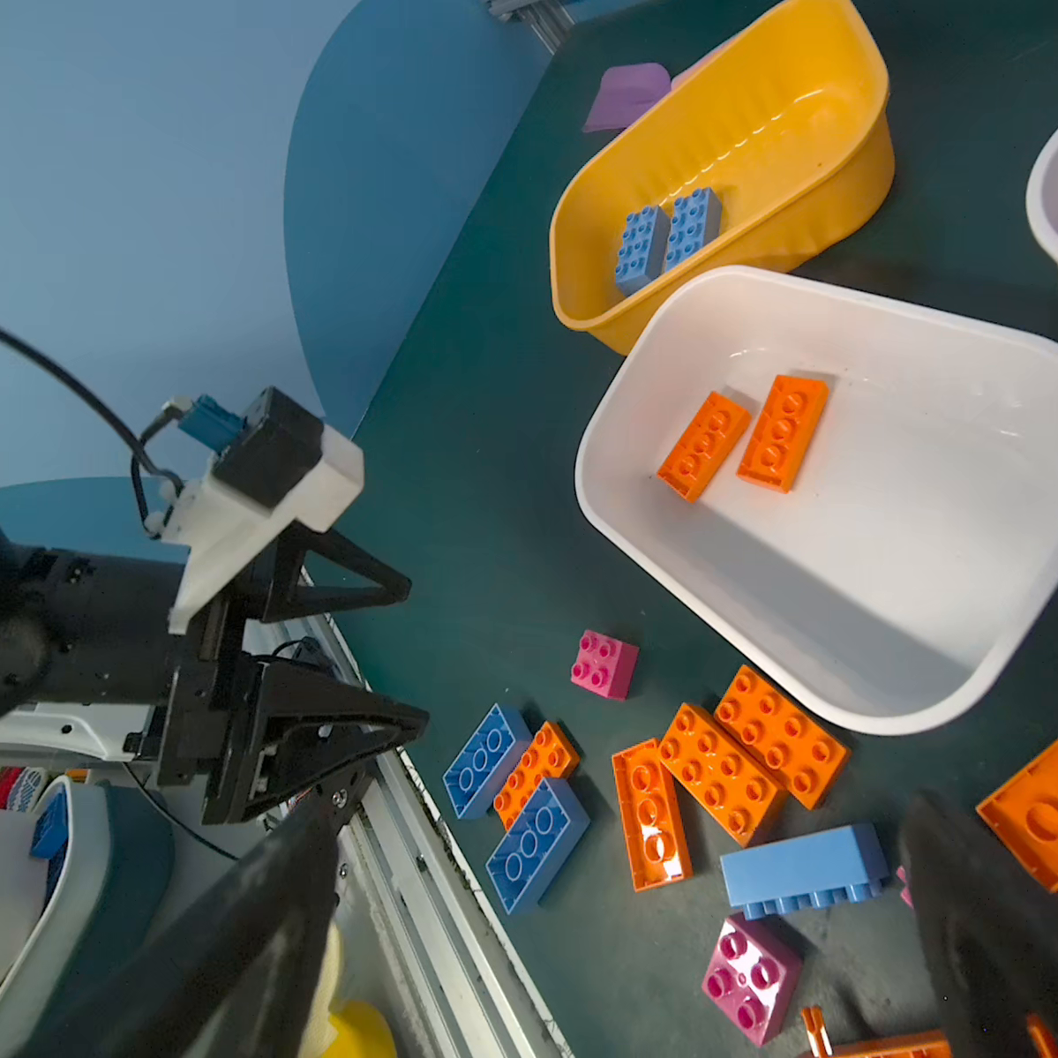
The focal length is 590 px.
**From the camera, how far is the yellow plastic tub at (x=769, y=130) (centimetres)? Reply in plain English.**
The yellow plastic tub at (x=769, y=130) lies at roughly 45.5cm from the camera.

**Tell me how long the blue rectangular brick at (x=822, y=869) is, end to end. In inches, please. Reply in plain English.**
The span of the blue rectangular brick at (x=822, y=869) along its longest direction is 2.7in.

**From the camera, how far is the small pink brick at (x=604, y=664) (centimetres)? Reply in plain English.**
Along the camera's viewing axis, the small pink brick at (x=604, y=664) is 36.4cm out.

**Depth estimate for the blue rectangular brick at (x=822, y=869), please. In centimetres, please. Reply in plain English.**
The blue rectangular brick at (x=822, y=869) lies at roughly 24.6cm from the camera.

